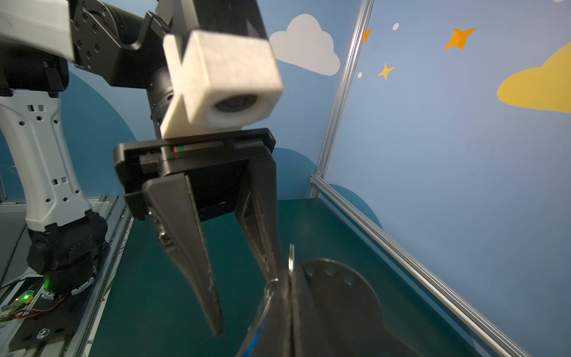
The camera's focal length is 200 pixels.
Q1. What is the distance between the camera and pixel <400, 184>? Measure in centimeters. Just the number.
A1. 64.6

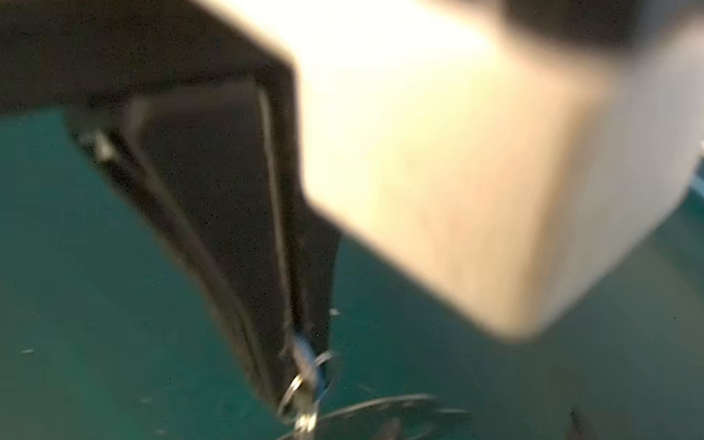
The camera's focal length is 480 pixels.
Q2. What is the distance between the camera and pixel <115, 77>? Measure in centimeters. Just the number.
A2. 7.5

